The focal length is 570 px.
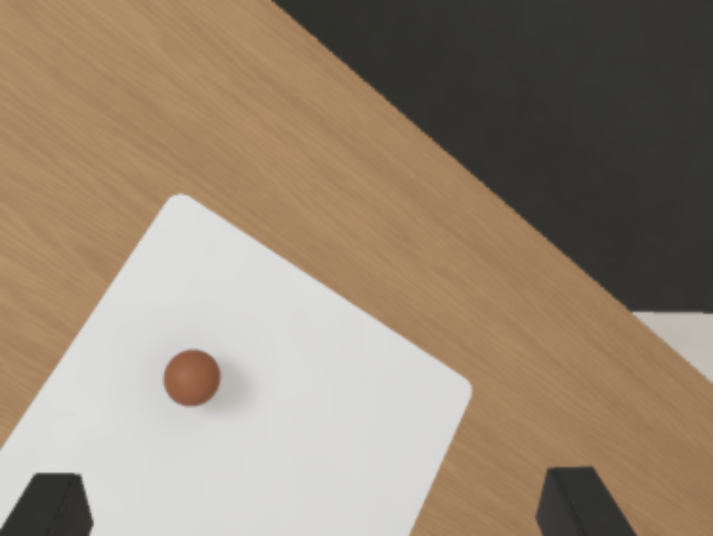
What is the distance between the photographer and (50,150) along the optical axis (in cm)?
38.6

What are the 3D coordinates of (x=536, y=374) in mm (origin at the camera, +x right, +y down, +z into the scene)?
(170, 101, 561)

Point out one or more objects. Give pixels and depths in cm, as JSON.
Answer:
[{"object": "ball", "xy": [192, 378], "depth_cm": 38.1}]

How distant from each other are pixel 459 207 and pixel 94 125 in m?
0.318

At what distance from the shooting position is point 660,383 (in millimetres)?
632

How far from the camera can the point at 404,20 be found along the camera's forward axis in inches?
28.93

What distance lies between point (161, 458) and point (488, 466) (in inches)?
11.42

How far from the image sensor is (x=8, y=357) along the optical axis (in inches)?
14.51

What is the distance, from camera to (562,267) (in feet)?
1.914

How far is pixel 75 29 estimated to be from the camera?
0.397 m

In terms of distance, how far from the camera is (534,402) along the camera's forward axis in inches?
21.96

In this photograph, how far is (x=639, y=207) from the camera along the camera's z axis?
83.2 centimetres

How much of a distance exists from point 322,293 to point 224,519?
0.608ft

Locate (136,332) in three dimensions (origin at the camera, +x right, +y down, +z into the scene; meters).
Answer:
(-0.159, 0.046, 0.404)
